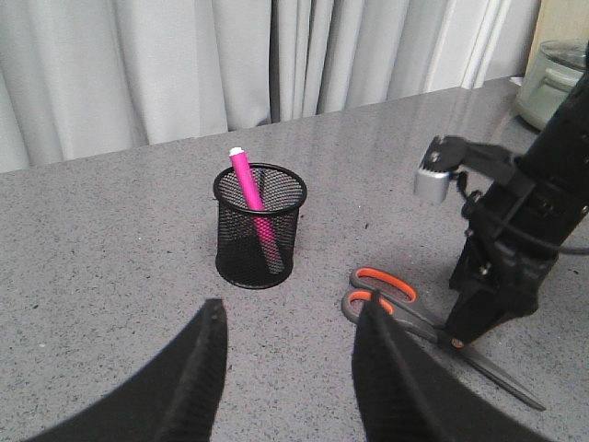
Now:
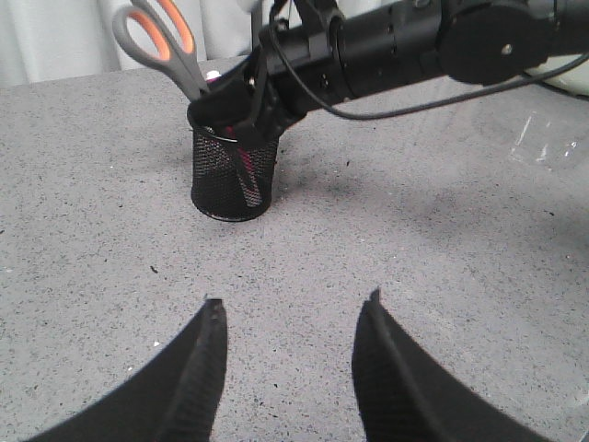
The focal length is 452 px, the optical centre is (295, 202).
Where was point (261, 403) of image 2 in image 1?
out of view
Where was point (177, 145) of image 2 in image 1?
[201, 215]
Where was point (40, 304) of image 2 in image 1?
[71, 379]
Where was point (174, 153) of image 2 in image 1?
[198, 222]
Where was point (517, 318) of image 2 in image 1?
[548, 384]
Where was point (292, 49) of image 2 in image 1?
moved
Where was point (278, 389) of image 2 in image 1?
out of view
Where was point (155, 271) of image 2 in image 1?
hidden
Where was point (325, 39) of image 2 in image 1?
moved
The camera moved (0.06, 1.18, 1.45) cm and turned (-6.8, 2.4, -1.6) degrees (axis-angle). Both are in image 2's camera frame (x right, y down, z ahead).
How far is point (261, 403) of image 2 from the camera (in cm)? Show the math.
Same point in image 1: out of view, so can't triangulate
Estimated depth: about 31.2 cm
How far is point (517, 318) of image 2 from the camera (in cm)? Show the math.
Same point in image 1: (548, 384)
Lens distortion: small
Corrected for the turn = (548, 384) rotated by (6.8, -2.4, 1.6) degrees = (510, 327)
Shift in y = 327 - 318 = 9 px, too small to triangulate
Estimated depth: about 40.6 cm
